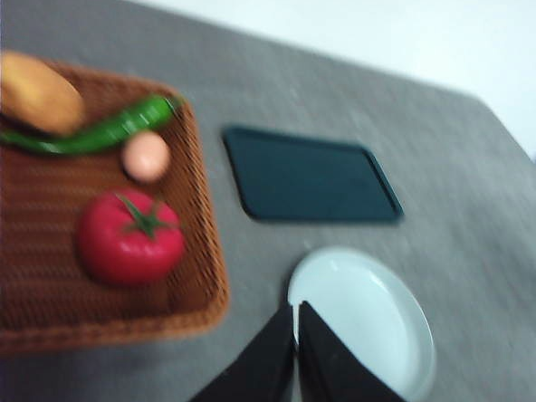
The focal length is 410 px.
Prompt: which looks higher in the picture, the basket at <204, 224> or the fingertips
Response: The basket at <204, 224>

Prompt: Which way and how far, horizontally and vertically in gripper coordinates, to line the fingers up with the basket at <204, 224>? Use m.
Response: Left by 0.085 metres / down by 0.068 metres

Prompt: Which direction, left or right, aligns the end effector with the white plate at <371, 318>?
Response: Right

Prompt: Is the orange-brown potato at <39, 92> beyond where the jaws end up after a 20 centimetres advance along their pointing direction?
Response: Yes

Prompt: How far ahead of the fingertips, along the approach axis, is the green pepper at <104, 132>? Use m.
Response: 0.309 metres

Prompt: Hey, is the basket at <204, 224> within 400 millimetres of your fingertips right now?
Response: Yes

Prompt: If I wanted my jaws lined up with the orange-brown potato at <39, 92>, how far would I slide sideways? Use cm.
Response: Left by 21.5 centimetres

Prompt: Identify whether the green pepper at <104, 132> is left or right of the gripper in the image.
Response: Left

